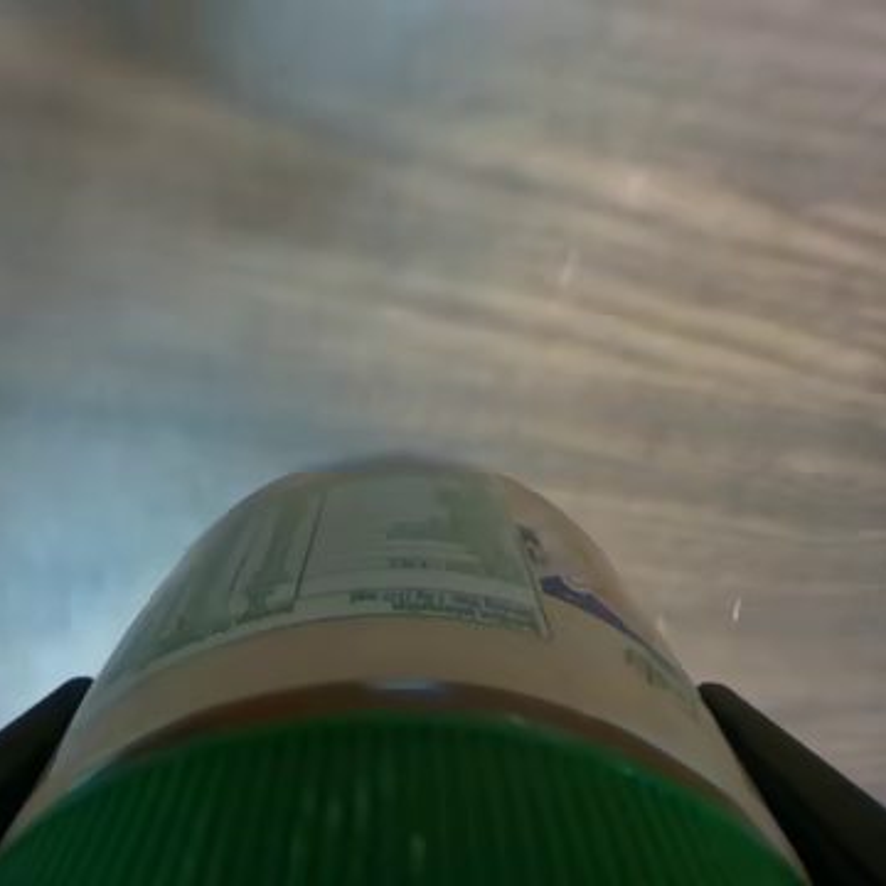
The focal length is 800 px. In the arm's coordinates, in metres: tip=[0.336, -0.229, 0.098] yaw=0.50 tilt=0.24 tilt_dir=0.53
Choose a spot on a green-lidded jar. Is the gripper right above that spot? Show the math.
Green-lidded jar: pixel (395, 710)
Spot straight below the gripper: (278, 399)
Gap right in the picture ≈ -0.005 m, after correcting for the viewing angle (in raw pixels, the point is right of the landing spot)
Gap up in the picture ≈ 0.030 m, after correcting for the viewing angle (in raw pixels, the point is below the landing spot)
Picture right, in the arm's axes = (cos(yaw), sin(yaw)) = (cos(0.50), sin(0.50)) = (0.878, 0.479)
Picture up, in the arm's axes = (-sin(yaw), cos(yaw)) = (-0.479, 0.878)
Move = gap right · picture right + gap up · picture up = -0.005 · (0.878, 0.479) + 0.030 · (-0.479, 0.878) = (-0.019, 0.024) m
New position = tip + move = (0.336, -0.229) + (-0.019, 0.024) = (0.317, -0.205) m
Distance to move = √((-0.019)² + 0.024²) = 0.031 m
Lined up (within 0.02 m)? 0.031 ≥ 0.02, so no
